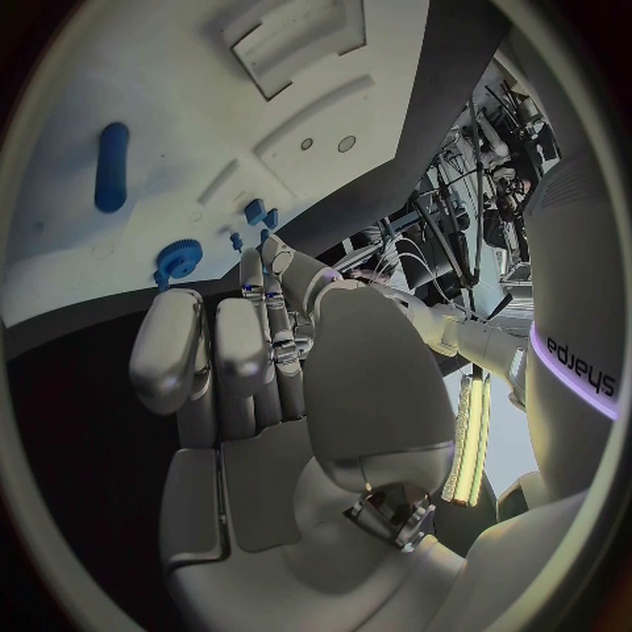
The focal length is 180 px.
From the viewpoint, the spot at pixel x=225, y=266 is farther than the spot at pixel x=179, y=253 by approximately 15.0cm.
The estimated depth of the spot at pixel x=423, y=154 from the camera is 23.8cm.
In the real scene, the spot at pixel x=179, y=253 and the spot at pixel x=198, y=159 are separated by 10.3cm, point to point.
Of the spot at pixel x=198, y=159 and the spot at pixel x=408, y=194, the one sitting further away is the spot at pixel x=408, y=194.
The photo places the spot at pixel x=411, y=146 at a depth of 20.7cm.
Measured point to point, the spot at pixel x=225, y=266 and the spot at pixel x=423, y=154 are 41.9cm apart.
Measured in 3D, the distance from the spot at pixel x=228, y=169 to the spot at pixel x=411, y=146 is 27.4cm.
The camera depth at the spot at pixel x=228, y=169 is 12.4cm.
